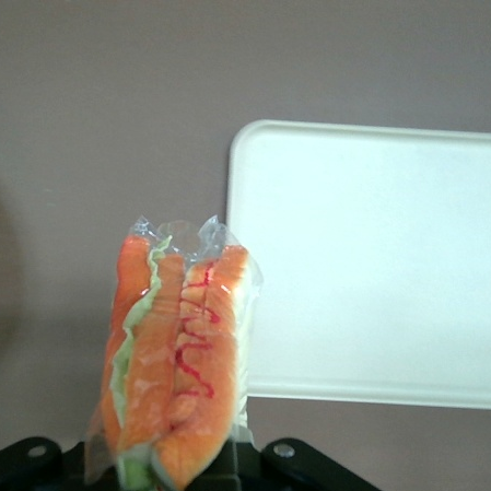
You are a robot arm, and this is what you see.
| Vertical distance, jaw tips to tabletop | 25.6 cm. |
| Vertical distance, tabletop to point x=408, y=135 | 0.0 cm. |
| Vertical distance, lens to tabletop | 41.6 cm. |
